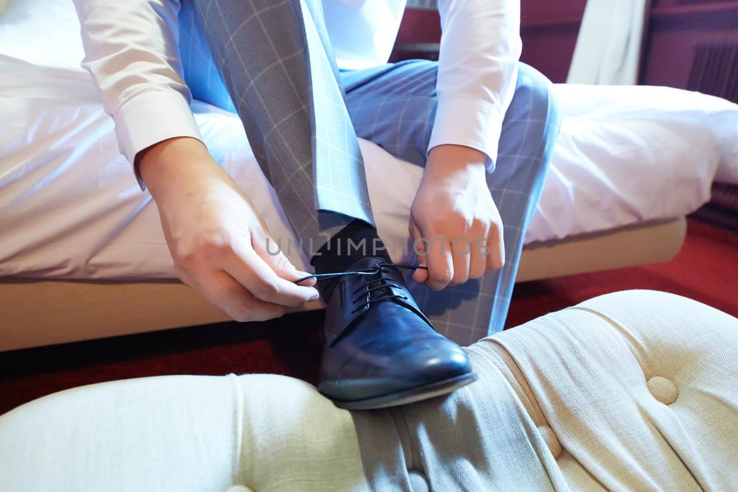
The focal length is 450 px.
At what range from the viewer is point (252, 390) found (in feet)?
1.18

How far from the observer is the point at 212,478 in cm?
31

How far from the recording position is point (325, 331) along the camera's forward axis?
0.49 meters

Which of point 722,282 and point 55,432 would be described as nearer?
point 55,432

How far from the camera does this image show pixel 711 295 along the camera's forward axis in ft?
3.93

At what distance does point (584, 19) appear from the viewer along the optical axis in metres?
1.95

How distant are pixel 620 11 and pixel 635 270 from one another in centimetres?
119

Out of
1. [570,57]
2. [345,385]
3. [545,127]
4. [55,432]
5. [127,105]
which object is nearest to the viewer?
[55,432]

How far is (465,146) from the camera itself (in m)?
0.54

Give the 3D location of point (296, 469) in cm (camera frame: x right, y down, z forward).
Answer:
(-5, 16, 32)

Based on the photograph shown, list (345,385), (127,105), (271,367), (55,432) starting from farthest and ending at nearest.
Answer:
(271,367)
(127,105)
(345,385)
(55,432)

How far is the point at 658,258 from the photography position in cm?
102

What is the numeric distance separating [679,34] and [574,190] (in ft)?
4.82

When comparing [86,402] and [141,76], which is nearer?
[86,402]

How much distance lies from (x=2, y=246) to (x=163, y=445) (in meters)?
0.42

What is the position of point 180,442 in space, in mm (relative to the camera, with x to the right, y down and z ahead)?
(-129, 135, 310)

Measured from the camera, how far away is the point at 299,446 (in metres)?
0.33

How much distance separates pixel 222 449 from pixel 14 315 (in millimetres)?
494

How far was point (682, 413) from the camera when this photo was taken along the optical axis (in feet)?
1.24

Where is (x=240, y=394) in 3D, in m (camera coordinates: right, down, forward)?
(-0.10, 0.12, 0.35)

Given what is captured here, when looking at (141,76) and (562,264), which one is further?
(562,264)

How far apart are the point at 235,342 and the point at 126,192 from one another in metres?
0.43

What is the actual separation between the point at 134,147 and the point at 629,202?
84 cm
